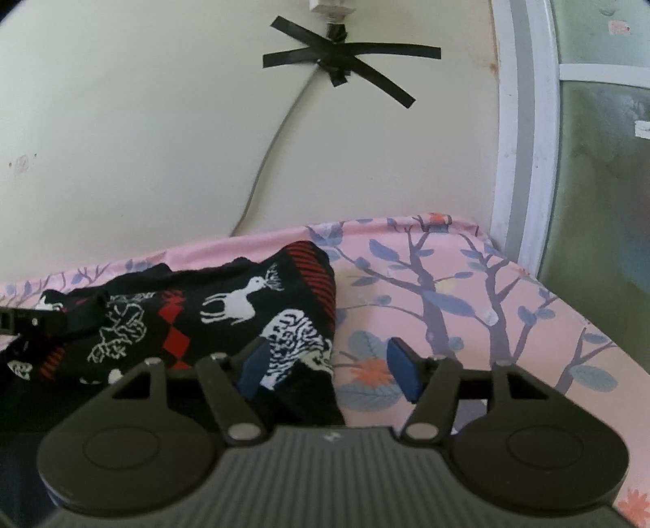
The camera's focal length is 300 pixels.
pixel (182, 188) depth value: 13.2 in
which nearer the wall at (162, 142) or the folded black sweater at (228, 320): The folded black sweater
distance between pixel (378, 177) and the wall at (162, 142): 10.8 in
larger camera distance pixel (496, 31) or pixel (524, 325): Pixel (496, 31)
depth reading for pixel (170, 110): 11.4 in
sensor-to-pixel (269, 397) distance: 5.7 in
